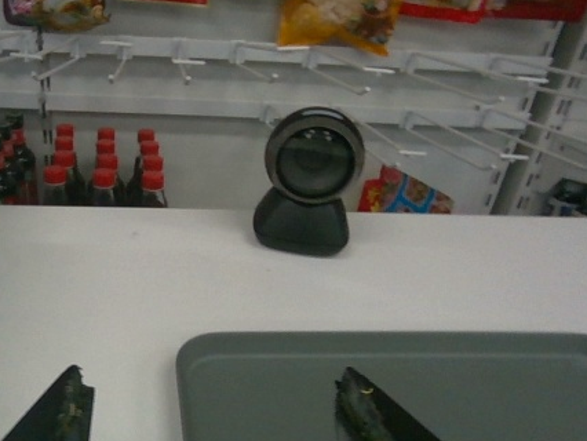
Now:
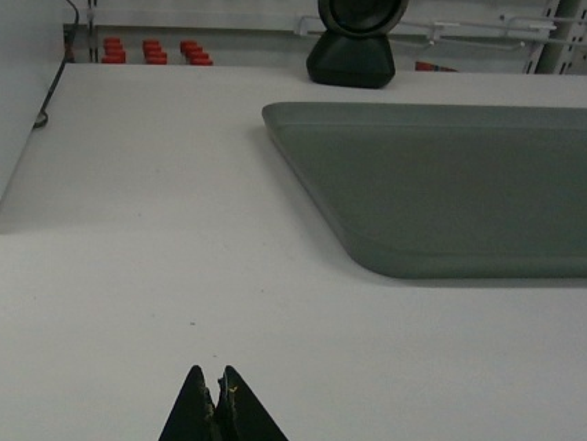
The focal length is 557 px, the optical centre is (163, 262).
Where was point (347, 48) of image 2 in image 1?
[295, 214]
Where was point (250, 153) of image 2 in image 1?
[156, 421]
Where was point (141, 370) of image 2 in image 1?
out of view
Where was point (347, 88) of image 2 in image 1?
[296, 255]
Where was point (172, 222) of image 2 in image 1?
out of view
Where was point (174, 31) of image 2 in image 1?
[132, 116]
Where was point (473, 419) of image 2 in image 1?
out of view
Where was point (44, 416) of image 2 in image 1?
out of view
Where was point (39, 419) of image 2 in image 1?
out of view
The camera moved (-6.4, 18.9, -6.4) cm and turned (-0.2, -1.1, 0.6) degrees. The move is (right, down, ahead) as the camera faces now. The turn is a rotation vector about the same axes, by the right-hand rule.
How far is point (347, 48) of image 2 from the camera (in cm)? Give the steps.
Same point in image 1: (295, 214)
Lens distortion: small
With the camera's turn undone = (295, 214) rotated by (0.2, 1.1, -0.6) degrees = (306, 210)
Parallax in y = 210 - 48 = 162 px
Pixels from centre = 210 - 262 = -52 px
Depth = (focal length × move down - pixels from centre × move ahead) / parallax = (557 × 18.9 - (-52) × (-6.4)) / 162 = (10527.3 - 332.8) / 162 = 10194.5 / 162 = 62.9 cm
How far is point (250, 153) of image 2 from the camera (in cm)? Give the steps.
Same point in image 1: (156, 421)
Lens distortion: small
With the camera's turn undone = (156, 421) rotated by (0.2, 1.1, -0.6) degrees = (168, 419)
Parallax in y = 419 - 153 = 266 px
Pixels from centre = 419 - 262 = 157 px
Depth = (focal length × move down - pixels from centre × move ahead) / parallax = (557 × 18.9 - 157 × (-6.4)) / 266 = (10527.3 - (-1004.8)) / 266 = 11532.1 / 266 = 43.4 cm
